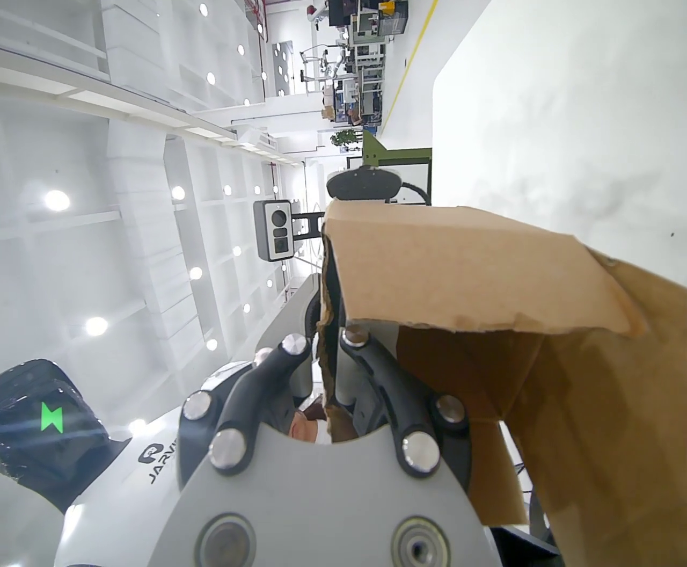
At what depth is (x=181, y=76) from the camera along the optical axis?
3928 mm

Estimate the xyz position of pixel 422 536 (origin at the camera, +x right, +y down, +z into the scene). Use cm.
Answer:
(1.5, 4.8, 4.1)

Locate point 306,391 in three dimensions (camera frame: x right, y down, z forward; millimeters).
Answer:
(-12, 44, 88)

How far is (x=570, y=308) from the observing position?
0.070m

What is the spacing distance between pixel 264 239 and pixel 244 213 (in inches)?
234.41

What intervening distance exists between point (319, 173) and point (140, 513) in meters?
6.315

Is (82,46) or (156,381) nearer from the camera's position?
(82,46)

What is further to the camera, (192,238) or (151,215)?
(192,238)

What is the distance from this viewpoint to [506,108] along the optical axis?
0.314 metres

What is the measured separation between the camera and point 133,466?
1.039ft

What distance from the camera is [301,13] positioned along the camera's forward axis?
4.967 meters

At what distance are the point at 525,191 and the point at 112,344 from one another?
4877mm

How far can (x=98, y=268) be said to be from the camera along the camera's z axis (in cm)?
339.0

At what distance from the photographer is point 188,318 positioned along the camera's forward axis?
443.0 centimetres

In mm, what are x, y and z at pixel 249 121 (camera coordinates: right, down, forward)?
(-1637, -2630, 4528)

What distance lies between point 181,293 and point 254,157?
354.0cm

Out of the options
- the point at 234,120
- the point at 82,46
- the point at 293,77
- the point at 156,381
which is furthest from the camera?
the point at 293,77

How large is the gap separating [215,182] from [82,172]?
6.660ft

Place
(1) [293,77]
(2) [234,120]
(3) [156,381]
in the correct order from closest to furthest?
(3) [156,381], (2) [234,120], (1) [293,77]

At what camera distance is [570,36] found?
0.655ft

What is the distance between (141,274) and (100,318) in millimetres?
826

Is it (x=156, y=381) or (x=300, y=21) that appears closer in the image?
(x=156, y=381)

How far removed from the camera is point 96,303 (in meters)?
3.337
